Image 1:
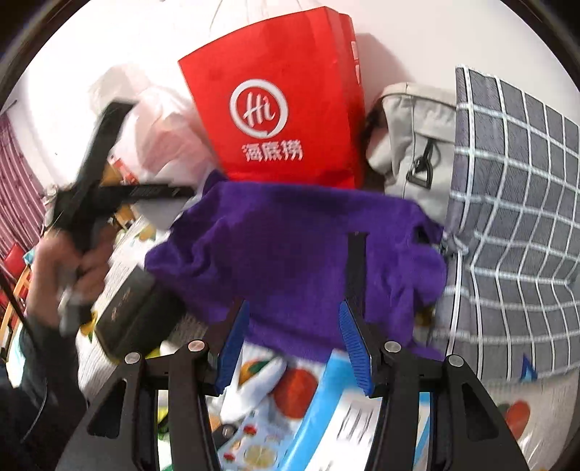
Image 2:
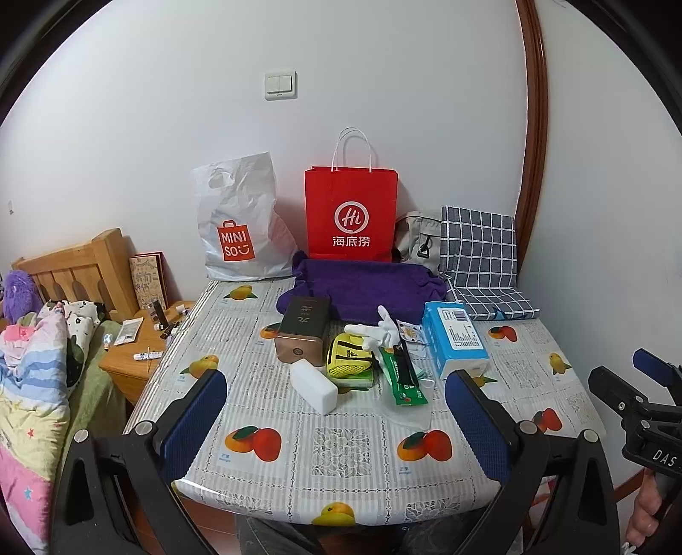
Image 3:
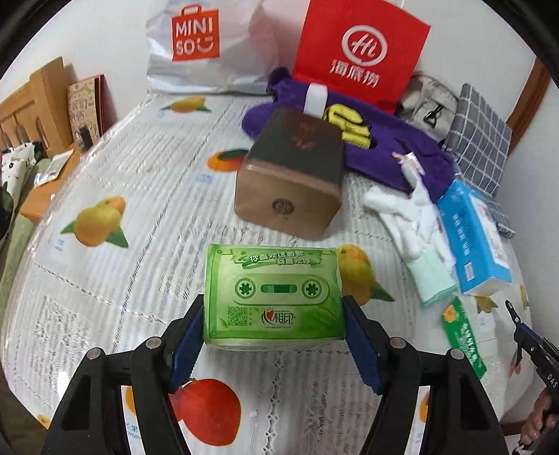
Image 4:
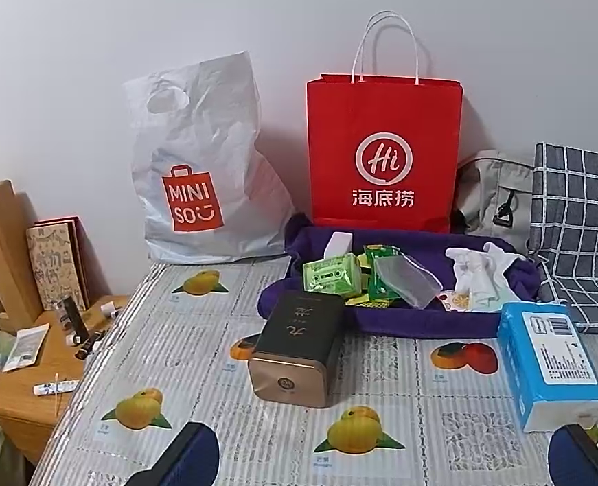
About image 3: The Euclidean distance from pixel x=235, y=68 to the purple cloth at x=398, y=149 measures 32.0 cm.
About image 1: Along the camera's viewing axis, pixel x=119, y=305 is 20.5 cm out.
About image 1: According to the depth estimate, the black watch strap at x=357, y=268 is 24.5 cm from the camera.
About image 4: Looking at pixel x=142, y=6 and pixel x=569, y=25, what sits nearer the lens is pixel x=569, y=25.
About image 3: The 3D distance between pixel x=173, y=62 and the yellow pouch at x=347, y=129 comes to 30.9 cm.
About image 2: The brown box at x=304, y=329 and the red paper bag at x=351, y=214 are 34.1 cm apart.
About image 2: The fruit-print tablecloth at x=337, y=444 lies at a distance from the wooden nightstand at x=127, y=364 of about 70.3 cm.
